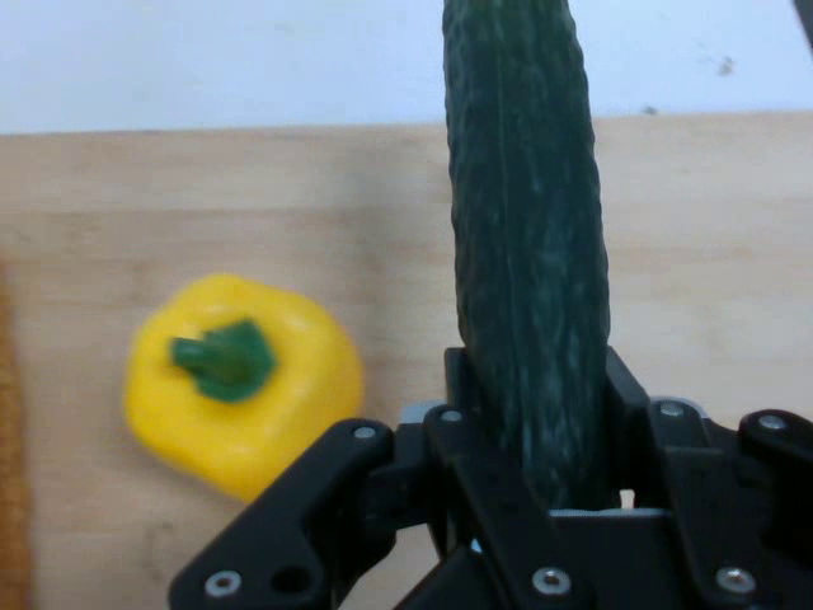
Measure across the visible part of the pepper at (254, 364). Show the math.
Physical size ≈ 7.9 cm
Edges: (157, 453), (320, 306)
Apparent size = √((320 - 157)² + (453 - 306)²) = 219 px
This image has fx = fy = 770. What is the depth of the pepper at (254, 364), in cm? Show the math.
Depth = focal length × physical size / apparent size = 770 × 7.9 / 219 = 27.8 cm
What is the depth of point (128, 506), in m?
0.312
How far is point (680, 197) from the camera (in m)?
0.352
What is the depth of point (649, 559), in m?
0.107
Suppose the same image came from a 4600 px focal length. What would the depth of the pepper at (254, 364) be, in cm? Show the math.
Depth = focal length × physical size / apparent size = 4600 × 7.9 / 219 = 165.9 cm
